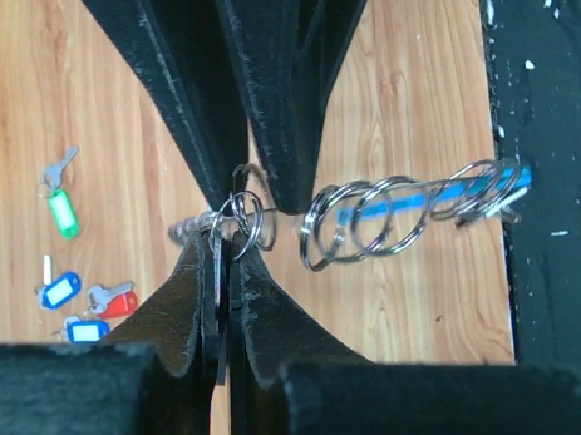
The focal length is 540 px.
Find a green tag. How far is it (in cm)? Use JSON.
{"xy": [60, 206], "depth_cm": 50.6}
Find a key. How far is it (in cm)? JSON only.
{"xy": [102, 295], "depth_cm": 48.5}
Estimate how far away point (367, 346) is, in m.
0.383
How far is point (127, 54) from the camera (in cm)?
11.0
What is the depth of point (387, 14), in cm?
37.9
